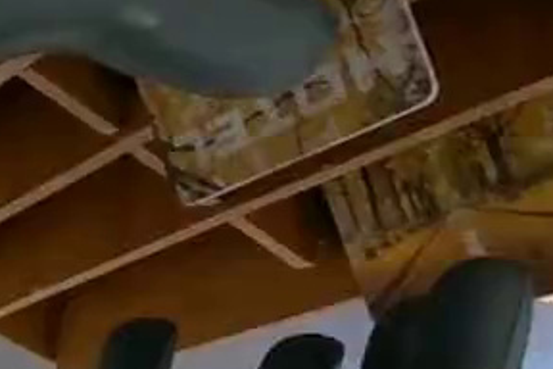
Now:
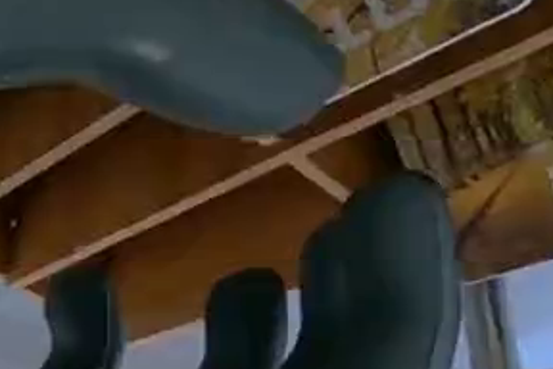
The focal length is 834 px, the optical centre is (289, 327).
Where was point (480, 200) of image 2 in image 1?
[404, 260]
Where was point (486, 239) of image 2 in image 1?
[407, 294]
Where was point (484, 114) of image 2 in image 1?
[408, 182]
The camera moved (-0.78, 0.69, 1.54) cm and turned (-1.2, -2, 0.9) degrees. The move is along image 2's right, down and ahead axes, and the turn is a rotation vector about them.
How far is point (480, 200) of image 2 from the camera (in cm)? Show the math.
Same point in image 1: (404, 260)
Lens distortion: small
Without the rotation = (404, 260) rotated by (1.2, 2, -0.9) degrees = (433, 240)
Shift in x = 433 - 480 = -47 px
Pixels from centre = 433 - 289 = 144 px
Depth = (focal length * move right - pixels from centre * move ahead) / shift = (834 * (-0.78) - 144 * 1.54) / (-47) = (-650.52 - 221.76) / (-47) = -872.28 / (-47) = 18.6 cm
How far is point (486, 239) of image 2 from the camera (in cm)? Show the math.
Same point in image 1: (407, 294)
Lens distortion: small
Without the rotation = (407, 294) rotated by (1.2, 2, -0.9) degrees = (436, 274)
Shift in x = 436 - 486 = -50 px
Pixels from centre = 436 - 289 = 147 px
Depth = (focal length * move right - pixels from centre * move ahead) / shift = (834 * (-0.78) - 147 * 1.54) / (-50) = (-650.52 - 226.38) / (-50) = -876.9 / (-50) = 17.5 cm
